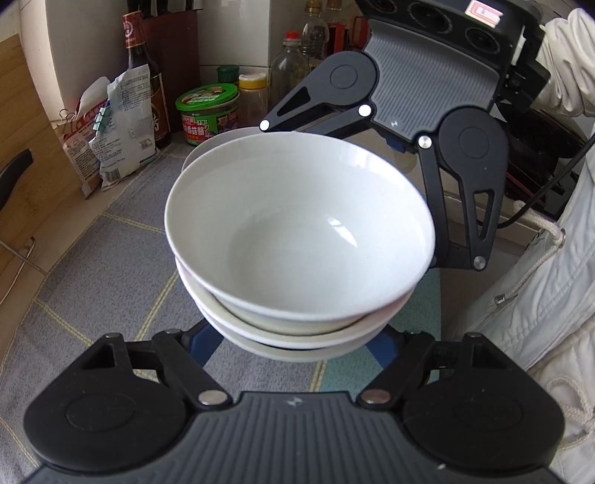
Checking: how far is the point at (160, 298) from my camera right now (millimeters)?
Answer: 239 millimeters, roughly.
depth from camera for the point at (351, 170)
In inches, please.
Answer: Roughly 5.5 inches.
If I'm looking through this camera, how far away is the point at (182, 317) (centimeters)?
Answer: 23.0 centimeters from the camera.
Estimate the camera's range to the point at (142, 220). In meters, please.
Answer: The camera is 0.301 meters from the point at (142, 220).
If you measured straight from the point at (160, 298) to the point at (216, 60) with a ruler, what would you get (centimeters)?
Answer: About 45.0 centimeters, straight-line.
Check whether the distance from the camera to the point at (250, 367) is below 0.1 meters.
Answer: no
